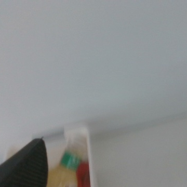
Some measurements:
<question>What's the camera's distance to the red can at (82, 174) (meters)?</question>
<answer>0.507</answer>
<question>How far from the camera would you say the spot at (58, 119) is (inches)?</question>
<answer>23.6</answer>
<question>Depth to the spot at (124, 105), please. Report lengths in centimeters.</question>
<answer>59.7</answer>
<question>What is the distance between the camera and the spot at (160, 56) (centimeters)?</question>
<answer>50.8</answer>
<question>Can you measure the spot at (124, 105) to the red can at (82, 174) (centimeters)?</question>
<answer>19.7</answer>
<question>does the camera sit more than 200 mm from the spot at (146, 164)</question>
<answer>Yes.</answer>
